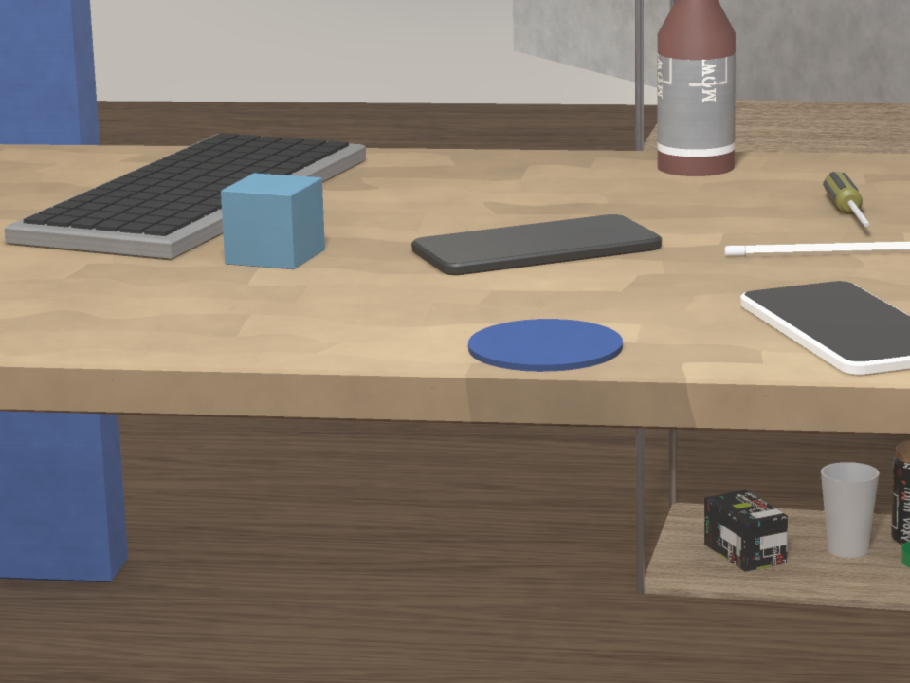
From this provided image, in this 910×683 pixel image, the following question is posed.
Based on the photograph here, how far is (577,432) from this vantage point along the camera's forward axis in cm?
395.8

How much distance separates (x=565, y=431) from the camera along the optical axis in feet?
13.005

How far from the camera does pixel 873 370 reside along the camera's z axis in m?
1.383

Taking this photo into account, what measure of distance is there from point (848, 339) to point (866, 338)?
1.0 centimetres

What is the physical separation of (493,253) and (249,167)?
0.935ft

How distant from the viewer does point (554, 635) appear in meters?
3.210

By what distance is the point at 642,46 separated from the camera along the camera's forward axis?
3.109m

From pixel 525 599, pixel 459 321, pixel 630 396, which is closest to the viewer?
pixel 630 396

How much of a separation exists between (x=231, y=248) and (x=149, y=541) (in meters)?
1.975

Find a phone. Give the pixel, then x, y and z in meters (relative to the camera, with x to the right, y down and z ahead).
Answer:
[837,324], at (0.223, -0.010, 1.449)

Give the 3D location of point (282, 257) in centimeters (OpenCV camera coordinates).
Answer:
(-11.2, -5.5, 162.2)

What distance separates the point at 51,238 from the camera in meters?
1.682

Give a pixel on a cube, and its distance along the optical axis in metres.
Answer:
(273, 221), 1.617 metres

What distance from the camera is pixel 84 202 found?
68.49 inches

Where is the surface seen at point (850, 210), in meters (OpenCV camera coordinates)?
(0.273, -0.091, 1.717)

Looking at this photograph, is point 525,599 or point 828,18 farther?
point 828,18

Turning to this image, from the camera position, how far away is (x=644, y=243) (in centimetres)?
164.0

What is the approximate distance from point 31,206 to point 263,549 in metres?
1.756
